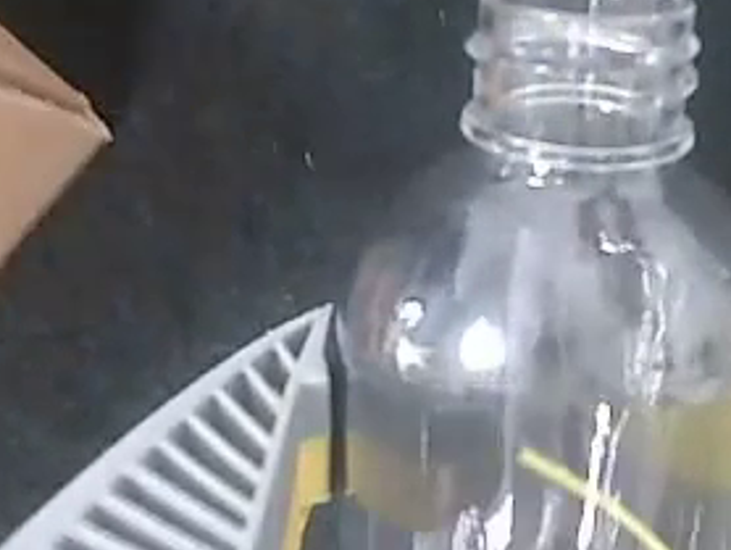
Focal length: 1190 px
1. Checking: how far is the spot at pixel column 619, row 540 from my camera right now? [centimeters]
about 10.5 centimeters
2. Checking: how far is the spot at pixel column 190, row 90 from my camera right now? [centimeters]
about 19.2 centimeters
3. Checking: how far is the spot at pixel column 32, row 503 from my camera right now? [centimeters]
about 19.0 centimeters
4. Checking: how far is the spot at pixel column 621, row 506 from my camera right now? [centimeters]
about 10.4 centimeters
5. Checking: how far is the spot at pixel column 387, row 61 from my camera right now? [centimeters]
about 18.6 centimeters
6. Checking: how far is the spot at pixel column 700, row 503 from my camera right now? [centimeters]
about 10.5 centimeters
